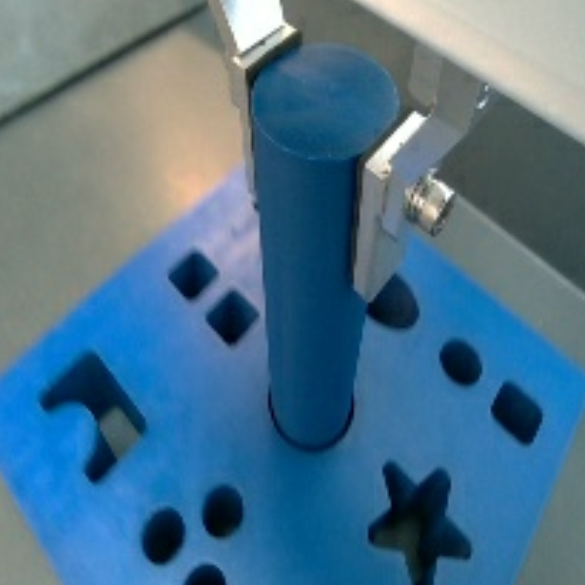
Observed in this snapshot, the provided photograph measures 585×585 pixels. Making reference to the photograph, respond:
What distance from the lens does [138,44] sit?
452 millimetres

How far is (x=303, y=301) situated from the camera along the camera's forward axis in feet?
0.45

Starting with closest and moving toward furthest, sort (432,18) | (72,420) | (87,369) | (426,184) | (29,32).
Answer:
(432,18) < (426,184) < (72,420) < (87,369) < (29,32)

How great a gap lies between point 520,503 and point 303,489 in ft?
0.33

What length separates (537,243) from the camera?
336 millimetres

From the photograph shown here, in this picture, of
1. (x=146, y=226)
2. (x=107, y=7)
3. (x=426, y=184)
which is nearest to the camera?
(x=426, y=184)

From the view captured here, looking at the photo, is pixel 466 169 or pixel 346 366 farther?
pixel 466 169

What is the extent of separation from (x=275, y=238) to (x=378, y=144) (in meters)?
0.04

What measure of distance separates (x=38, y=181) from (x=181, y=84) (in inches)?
5.64

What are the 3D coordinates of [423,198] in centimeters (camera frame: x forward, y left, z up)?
(10.7, -3.2, 1.7)

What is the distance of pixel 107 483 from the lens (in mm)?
196

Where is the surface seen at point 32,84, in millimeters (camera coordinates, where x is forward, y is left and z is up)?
(398, 230, 138)

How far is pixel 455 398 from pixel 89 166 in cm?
30.9

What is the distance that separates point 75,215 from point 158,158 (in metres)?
0.07

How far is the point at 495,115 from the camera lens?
1.075 ft

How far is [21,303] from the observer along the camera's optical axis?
300 mm

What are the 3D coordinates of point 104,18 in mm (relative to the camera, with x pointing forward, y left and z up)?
(427, 179, 195)

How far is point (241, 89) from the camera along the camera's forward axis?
4.90 inches

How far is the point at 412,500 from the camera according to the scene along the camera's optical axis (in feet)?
0.72

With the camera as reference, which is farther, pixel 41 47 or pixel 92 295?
pixel 41 47

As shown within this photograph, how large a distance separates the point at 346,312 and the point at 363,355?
3.73 inches

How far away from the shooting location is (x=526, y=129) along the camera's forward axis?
31.6 cm

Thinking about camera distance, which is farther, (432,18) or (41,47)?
(41,47)
